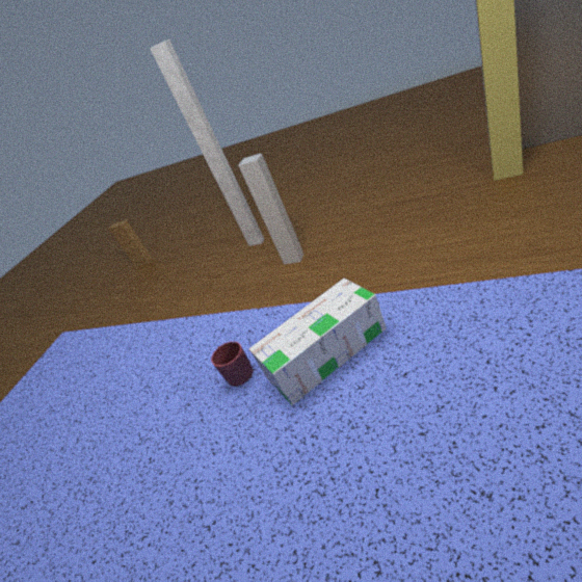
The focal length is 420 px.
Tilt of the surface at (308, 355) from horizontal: 89 degrees
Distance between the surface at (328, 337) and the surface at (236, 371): 18.9 cm
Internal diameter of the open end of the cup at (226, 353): 5.7 cm
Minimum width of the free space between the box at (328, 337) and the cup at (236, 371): 3.4 cm
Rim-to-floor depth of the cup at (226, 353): 5.8 cm
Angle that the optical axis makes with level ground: 34 degrees
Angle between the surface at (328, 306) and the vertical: 90 degrees
